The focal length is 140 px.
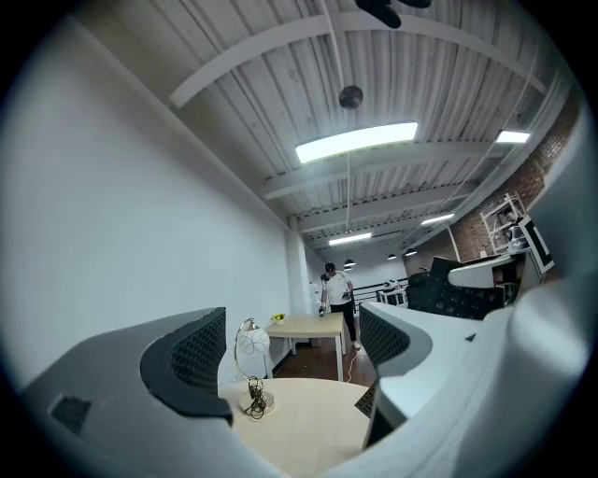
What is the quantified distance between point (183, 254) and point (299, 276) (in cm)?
240.5

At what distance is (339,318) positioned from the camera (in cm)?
182.6

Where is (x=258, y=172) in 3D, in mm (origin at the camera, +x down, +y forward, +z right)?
(-1015, 2063, -605)

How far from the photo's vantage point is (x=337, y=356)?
4.122 feet

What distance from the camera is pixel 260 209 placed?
2269mm

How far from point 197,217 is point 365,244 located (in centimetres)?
539.6

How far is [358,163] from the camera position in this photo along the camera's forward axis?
1793mm

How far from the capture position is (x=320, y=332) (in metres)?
1.360

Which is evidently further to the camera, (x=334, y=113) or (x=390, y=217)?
(x=390, y=217)

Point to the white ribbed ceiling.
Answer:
(411, 84)

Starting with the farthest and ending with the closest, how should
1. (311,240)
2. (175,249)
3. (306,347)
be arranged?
(311,240) → (306,347) → (175,249)

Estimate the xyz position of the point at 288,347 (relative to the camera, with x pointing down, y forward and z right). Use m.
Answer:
(2.080, 2.229, -0.161)

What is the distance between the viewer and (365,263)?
16.753ft

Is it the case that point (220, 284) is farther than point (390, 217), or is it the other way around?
point (390, 217)

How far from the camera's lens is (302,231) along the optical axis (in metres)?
3.620

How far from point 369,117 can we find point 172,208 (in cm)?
226.5

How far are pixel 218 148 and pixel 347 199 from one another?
2.706m

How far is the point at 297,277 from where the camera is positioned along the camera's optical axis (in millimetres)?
2990
